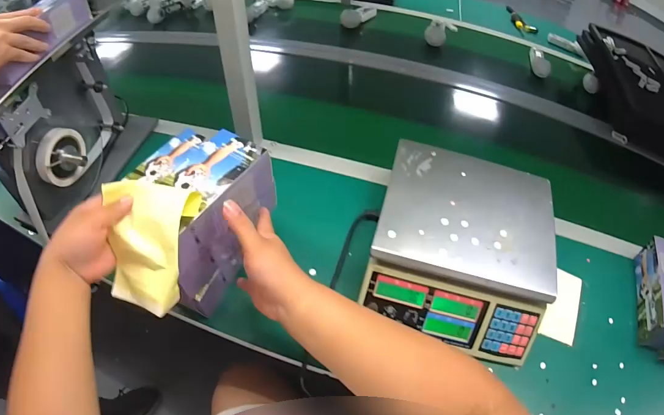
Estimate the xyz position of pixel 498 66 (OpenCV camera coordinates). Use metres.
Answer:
(0.511, -0.417, 1.003)

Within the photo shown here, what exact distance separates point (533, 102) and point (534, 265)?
24.75 inches

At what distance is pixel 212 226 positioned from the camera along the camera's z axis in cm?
41.2

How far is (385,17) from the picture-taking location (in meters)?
1.085

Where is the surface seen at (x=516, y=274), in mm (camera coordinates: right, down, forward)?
(248, 88, 455)

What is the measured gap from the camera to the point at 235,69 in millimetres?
549

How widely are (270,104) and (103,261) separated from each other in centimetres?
112.0

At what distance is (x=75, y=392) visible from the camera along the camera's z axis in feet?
0.877

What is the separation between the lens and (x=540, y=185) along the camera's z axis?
54.8cm

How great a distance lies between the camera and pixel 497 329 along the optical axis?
46.1 centimetres

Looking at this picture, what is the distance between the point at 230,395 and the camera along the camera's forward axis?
638 mm

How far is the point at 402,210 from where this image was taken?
514mm

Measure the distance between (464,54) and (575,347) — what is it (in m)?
0.858

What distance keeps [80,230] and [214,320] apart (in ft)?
0.773

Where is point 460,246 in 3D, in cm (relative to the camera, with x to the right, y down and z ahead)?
(17.2, 5.1, 47.8)

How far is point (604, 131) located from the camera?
794 mm
